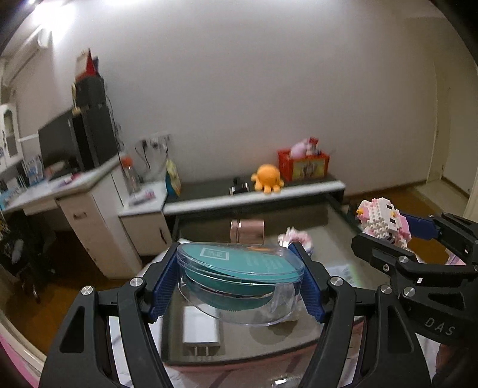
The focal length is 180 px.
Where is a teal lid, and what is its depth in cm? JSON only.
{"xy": [239, 278], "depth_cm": 7.1}
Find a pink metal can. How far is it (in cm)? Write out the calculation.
Location: (247, 231)
Opposite edges: (230, 230), (264, 232)
Apparent size = √((264 - 230)² + (232 - 230)²) = 34 px
Physical size ≈ 5.2 cm
Depth = focal length × physical size / apparent size = 180 × 5.2 / 34 = 27.5 cm
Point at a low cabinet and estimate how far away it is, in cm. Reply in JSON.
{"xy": [269, 194], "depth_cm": 104.6}
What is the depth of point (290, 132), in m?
1.23
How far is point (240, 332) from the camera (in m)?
0.17
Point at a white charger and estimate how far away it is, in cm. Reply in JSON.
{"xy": [200, 331], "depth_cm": 15.8}
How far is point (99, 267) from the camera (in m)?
0.95
